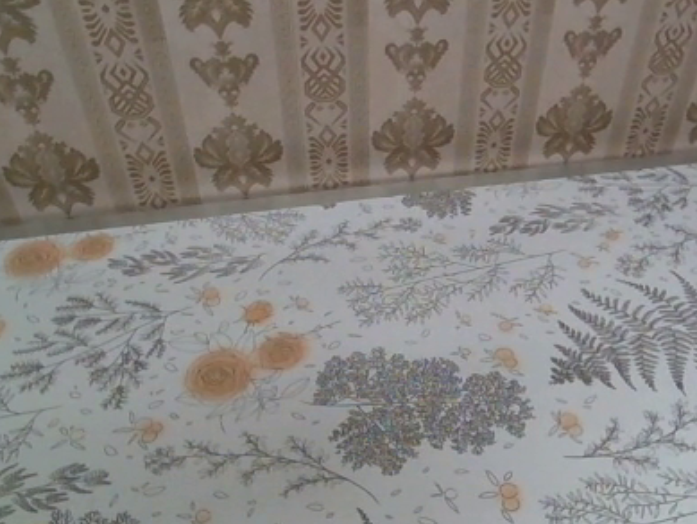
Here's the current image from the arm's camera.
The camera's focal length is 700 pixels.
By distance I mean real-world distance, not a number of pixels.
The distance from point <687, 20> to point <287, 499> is 47.3 cm.
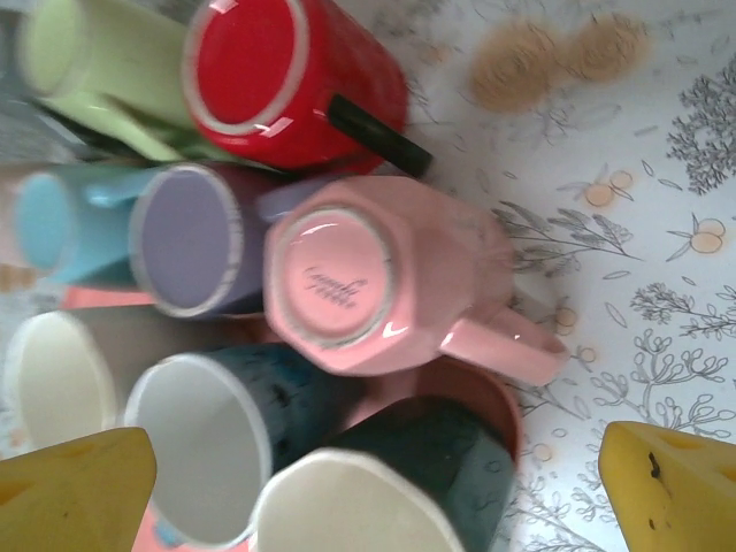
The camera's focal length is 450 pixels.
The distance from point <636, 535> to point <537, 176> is 17.3 cm.
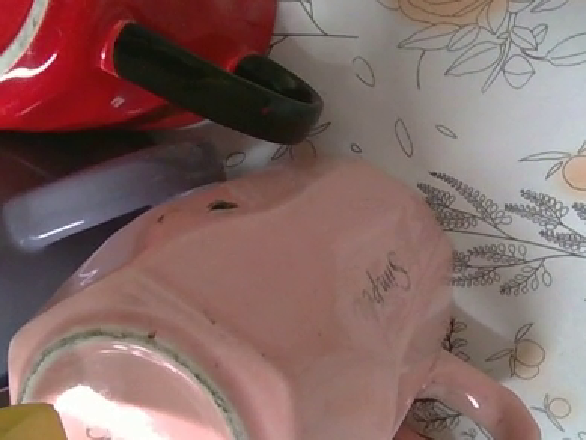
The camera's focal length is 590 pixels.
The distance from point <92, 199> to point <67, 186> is 0.7 cm.
